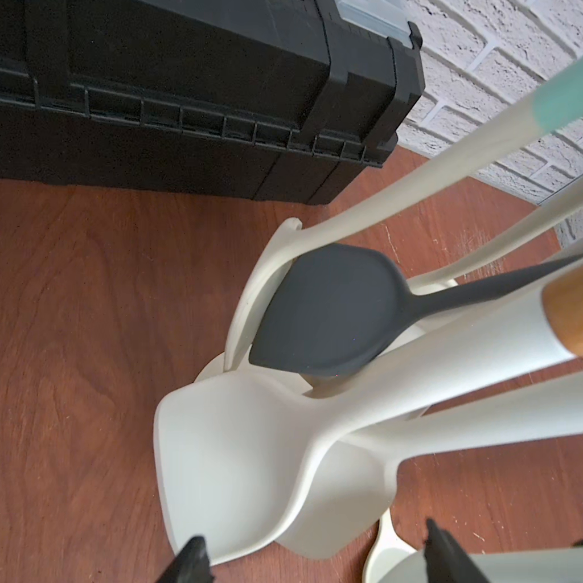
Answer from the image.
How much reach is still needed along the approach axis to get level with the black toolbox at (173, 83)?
About 23.5 cm.
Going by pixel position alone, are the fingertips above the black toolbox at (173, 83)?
No.
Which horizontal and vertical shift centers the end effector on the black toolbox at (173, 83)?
Left by 9.9 cm; up by 10.9 cm.
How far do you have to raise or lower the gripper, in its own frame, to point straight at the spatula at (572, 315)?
Up by 5.2 cm.
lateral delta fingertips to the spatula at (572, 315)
Right by 5.5 cm.
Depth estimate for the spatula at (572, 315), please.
About 8.4 cm.
